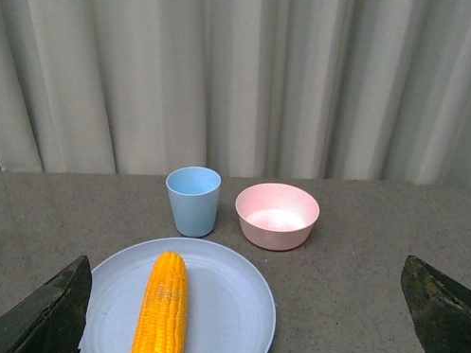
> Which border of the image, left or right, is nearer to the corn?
left
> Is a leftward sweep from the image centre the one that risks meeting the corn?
yes
